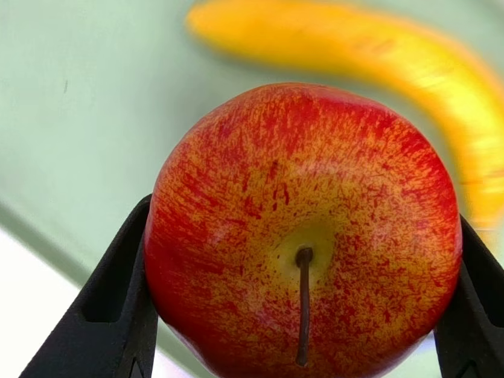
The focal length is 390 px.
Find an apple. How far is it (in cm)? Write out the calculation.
Position in the image: (303, 243)
Endpoints: (191, 350), (414, 126)
Span in the image = √((414 - 191)² + (350 - 126)²) = 316 px
True span ≈ 6.6 cm
Depth = focal length × true span / span in the image = 390 × 6.6 / 316 = 8.1 cm
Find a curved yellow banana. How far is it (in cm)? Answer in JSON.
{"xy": [330, 38], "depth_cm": 18.2}
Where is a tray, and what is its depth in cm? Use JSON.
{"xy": [40, 95], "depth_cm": 22.7}
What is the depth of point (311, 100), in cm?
7.8
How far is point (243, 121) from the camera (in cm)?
7.6
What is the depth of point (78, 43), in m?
0.223
